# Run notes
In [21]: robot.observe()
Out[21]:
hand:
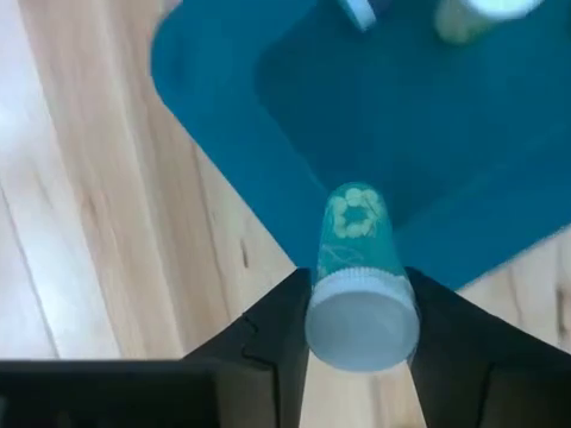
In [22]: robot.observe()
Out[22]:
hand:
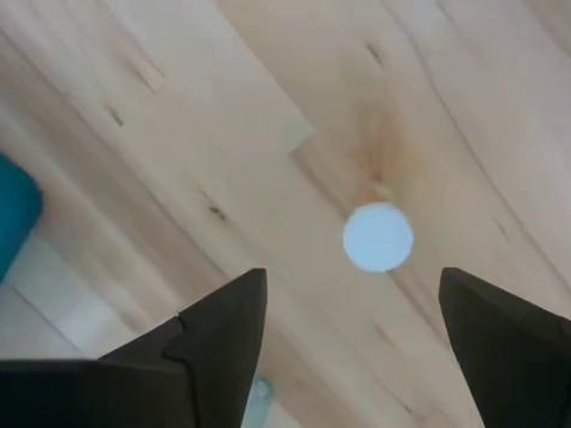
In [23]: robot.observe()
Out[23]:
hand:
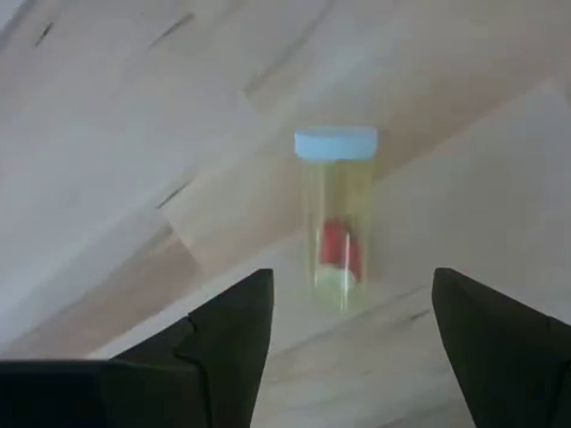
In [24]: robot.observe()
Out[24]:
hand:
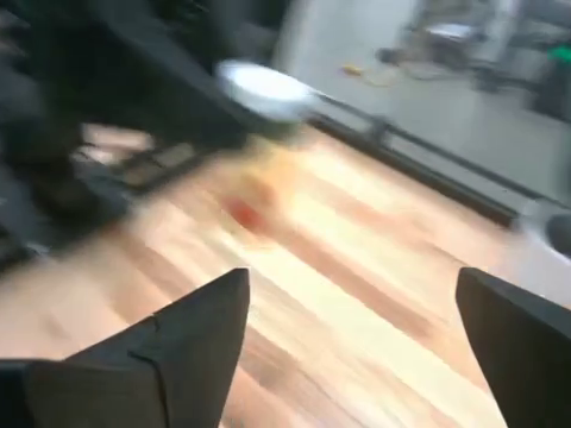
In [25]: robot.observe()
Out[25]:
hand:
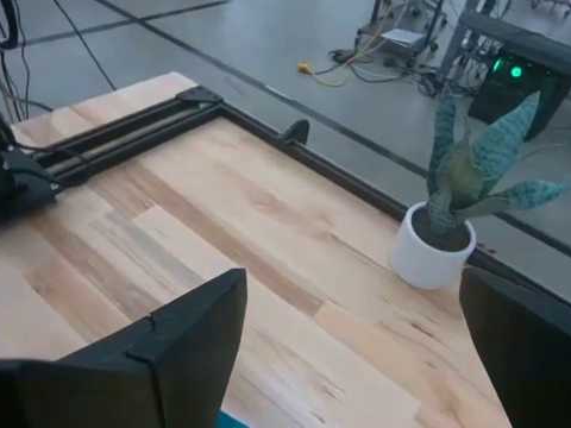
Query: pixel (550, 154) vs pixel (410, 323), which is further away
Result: Pixel (550, 154)
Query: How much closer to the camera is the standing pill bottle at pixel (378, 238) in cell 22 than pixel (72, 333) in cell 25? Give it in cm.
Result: 27.7 cm
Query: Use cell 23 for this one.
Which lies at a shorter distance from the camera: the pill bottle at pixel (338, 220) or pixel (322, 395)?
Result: The pill bottle at pixel (338, 220)
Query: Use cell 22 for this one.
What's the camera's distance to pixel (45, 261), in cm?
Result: 25.1 cm
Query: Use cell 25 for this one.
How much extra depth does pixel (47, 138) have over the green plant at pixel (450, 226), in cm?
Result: 17.3 cm
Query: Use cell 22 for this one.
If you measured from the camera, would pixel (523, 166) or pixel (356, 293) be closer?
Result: Pixel (523, 166)
